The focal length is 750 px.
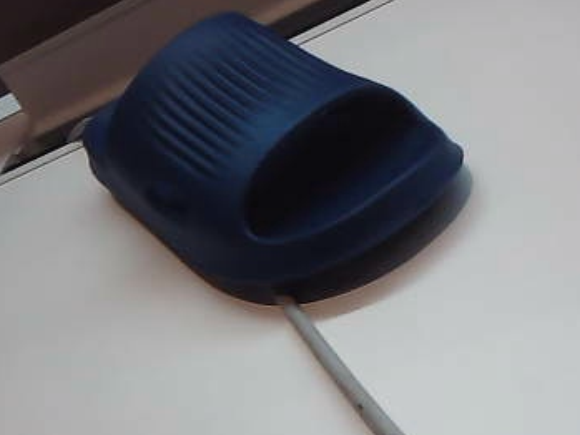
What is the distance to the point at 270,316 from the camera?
31.9 centimetres

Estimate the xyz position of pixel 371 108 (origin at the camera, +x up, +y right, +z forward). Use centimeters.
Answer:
(4.8, 3.6, 33.7)

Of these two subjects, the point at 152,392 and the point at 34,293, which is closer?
the point at 152,392

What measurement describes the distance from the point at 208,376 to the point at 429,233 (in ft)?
0.356

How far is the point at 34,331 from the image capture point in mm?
408

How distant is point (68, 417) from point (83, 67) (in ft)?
1.349

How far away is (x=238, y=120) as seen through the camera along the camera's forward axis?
33.3 centimetres

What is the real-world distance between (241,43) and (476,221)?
0.142m

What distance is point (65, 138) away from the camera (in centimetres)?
63.0

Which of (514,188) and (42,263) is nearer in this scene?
(514,188)

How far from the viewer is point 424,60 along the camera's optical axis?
430mm

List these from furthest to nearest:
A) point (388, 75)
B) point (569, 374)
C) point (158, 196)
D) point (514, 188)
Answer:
point (388, 75) → point (158, 196) → point (514, 188) → point (569, 374)

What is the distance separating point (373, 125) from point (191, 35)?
0.098 m

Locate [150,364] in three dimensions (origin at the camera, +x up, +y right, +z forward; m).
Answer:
(-0.065, -0.062, 0.334)

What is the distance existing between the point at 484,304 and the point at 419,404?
0.148 feet

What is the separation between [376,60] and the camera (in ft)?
1.508

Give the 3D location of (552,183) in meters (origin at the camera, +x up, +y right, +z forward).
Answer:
(0.013, 0.103, 0.296)

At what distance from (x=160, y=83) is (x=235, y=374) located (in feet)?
0.465

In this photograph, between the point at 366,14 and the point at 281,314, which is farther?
the point at 366,14

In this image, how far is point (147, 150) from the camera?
0.355 meters

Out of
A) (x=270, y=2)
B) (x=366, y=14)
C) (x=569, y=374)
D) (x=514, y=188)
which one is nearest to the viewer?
(x=569, y=374)

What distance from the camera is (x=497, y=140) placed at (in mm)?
337

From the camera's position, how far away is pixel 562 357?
230 mm
